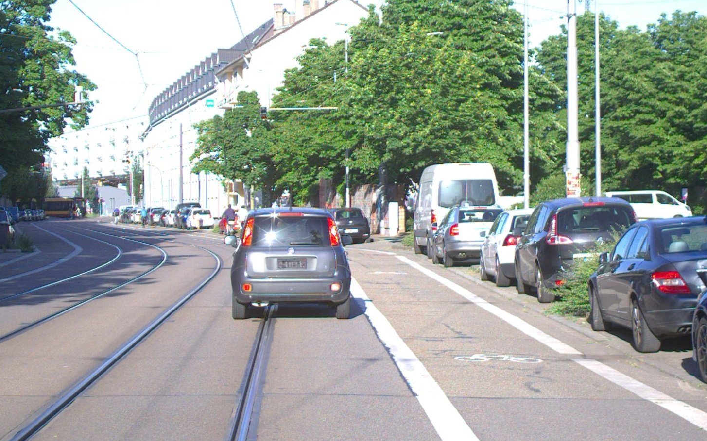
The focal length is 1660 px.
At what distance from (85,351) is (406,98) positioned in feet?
125

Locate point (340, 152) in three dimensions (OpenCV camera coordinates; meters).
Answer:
(-0.59, -3.11, 76.15)

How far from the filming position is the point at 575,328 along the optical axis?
22202mm

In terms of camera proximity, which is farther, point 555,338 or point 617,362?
point 555,338

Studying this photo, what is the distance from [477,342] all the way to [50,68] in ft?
183

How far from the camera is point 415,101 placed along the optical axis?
53921 millimetres

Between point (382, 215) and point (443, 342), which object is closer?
point (443, 342)

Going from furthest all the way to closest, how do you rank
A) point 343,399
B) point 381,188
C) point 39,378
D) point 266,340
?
point 381,188 → point 266,340 → point 39,378 → point 343,399

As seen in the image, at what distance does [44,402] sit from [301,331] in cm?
753

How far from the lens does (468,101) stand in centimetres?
5351

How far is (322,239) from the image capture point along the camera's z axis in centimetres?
2172

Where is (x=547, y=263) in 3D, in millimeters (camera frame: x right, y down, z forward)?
(3117, 688, 26847)

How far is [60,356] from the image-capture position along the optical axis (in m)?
17.4

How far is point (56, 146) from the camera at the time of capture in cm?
7673

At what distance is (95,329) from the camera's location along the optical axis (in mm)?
21292

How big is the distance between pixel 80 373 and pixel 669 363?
6246 millimetres

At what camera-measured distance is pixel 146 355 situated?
17.4 meters

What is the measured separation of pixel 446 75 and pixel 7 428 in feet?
141

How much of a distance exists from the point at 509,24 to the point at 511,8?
0.91 metres

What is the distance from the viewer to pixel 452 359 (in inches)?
691

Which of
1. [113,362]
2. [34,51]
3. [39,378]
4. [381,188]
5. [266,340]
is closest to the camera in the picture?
[39,378]

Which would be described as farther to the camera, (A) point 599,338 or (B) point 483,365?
(A) point 599,338

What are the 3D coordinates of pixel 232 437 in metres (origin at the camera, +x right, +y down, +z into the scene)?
(-0.83, 1.47, 11.30)
